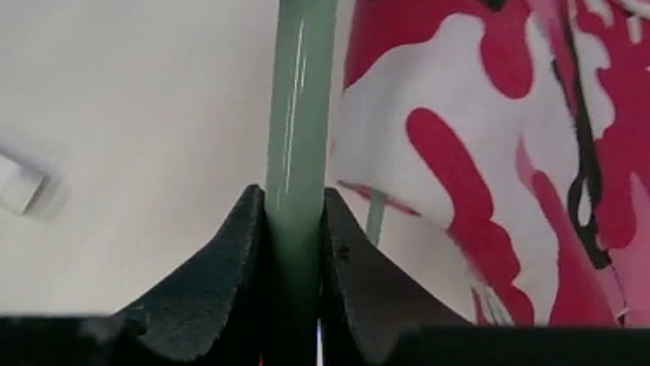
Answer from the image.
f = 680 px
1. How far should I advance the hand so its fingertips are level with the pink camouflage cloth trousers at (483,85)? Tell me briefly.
It's 6.8 cm.
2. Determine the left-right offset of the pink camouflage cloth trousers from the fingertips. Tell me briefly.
I'd say 6.0 cm right.
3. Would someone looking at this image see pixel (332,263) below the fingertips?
Yes.
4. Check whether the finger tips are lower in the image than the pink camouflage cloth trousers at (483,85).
Yes.
